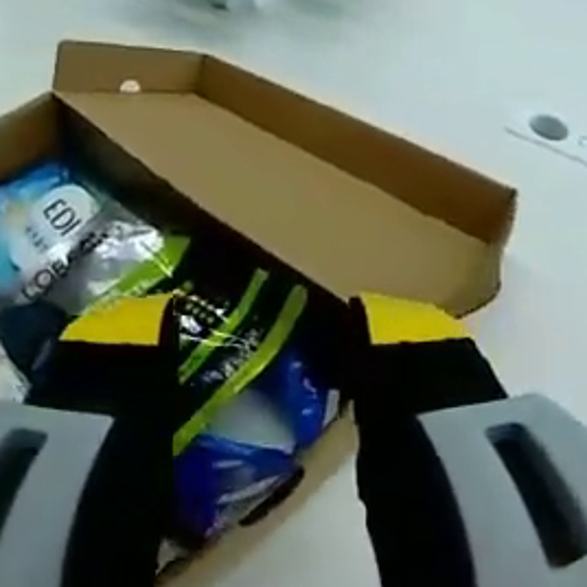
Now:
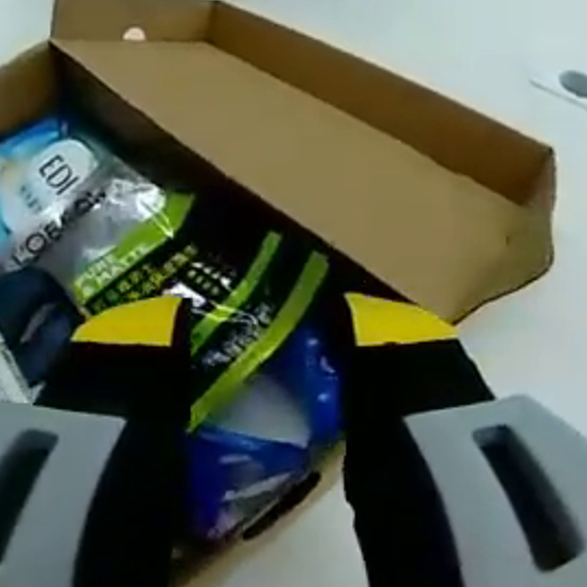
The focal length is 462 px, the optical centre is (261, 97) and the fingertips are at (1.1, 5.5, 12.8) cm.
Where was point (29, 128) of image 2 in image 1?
[33, 172]
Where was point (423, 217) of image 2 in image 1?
[393, 255]
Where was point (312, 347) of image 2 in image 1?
[295, 369]
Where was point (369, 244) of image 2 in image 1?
[343, 278]
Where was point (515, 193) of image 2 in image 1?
[481, 232]
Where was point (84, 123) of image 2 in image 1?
[85, 170]
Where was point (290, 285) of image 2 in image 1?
[275, 314]
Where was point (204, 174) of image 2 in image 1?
[197, 217]
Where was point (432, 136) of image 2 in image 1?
[404, 182]
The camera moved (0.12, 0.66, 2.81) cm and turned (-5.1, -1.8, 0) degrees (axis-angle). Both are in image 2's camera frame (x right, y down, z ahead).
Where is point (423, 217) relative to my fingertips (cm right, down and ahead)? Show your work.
In image 1: (393, 255)
Lens distortion: large, but it has little effect on this depth
With the camera's turn undone = (393, 255) rotated by (5.1, 1.8, 0) degrees = (405, 212)
Shift in x = 405 - 423 = -18 px
Pixels from centre = 405 - 261 = 144 px
Depth = (focal length * move right - pixels from centre * move ahead) / shift = (462 * 0.12 - 144 * 2.81) / (-18) = (55.44 - 404.64) / (-18) = -349.2 / (-18) = 19.4 cm
Right of the camera ≈ 7.3 cm
Down from the camera ≈ 5.4 cm
Offset = (right, down, depth) - fingertips = (7.3, 5.4, 19.4) - (1.1, 5.5, 12.8) = (6.2, -0.1, 6.6) cm
Is that point where the fingertips would close? no
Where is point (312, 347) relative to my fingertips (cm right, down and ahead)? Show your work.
In image 1: (295, 369)
Lens distortion: too large to triangulate
Estimated depth ≈ 14.8 cm
Right of the camera ≈ 1.8 cm
Down from the camera ≈ 9.0 cm
Offset = (right, down, depth) - fingertips = (1.8, 9.0, 14.8) - (1.1, 5.5, 12.8) = (0.7, 3.5, 2.0) cm
Is that point where the fingertips would close? no
